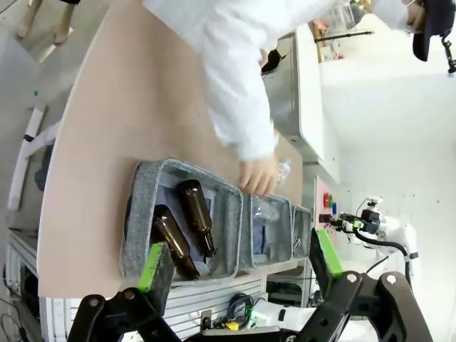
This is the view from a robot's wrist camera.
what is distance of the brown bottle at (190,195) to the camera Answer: 529 mm.
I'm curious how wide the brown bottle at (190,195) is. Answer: 51 mm.
